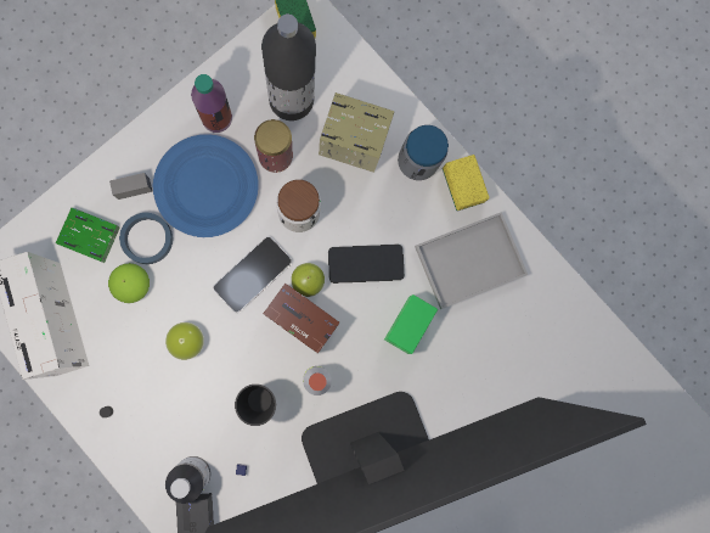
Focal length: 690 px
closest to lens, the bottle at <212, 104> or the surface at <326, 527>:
The surface at <326, 527>
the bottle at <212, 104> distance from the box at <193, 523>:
0.73 m
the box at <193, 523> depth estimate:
1.18 m
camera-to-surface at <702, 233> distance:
2.21 m
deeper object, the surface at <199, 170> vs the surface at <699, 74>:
The surface at <699, 74>
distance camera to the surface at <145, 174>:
1.26 m
